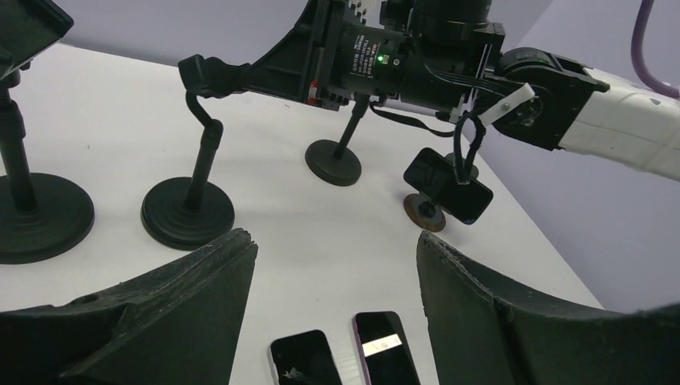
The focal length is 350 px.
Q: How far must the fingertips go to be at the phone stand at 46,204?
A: 0.388m away.
